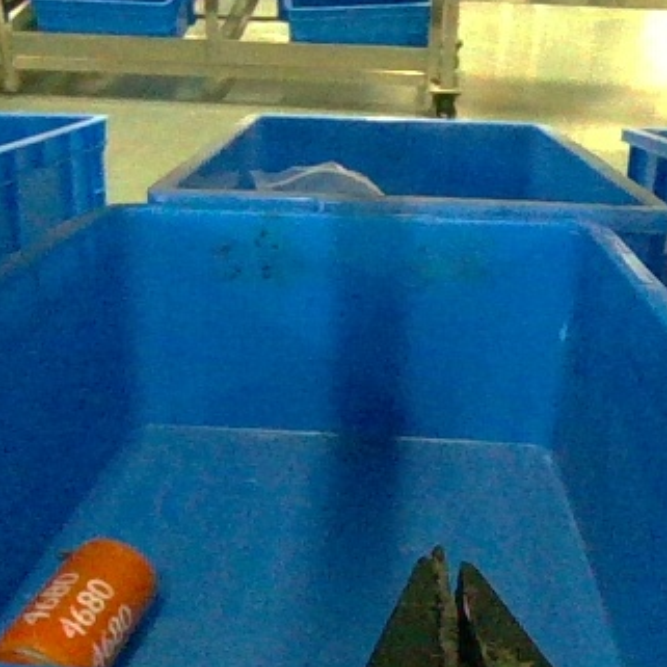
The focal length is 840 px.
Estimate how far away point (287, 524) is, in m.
0.489
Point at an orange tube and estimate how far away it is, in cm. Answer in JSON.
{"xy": [73, 605], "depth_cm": 35.1}
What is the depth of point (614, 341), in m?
0.426
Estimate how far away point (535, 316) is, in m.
0.535
